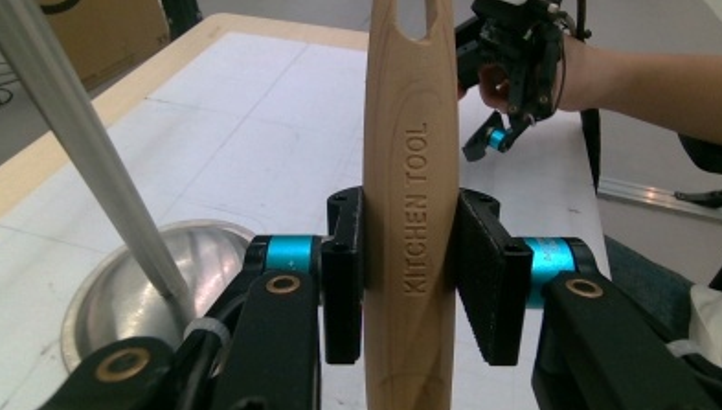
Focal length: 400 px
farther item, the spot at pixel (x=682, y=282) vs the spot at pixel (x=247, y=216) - the spot at pixel (x=682, y=282)
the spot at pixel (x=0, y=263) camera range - 312 mm
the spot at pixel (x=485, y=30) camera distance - 312 mm
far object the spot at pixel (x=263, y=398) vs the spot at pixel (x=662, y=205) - the spot at pixel (x=662, y=205)
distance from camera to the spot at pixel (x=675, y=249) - 1135 mm
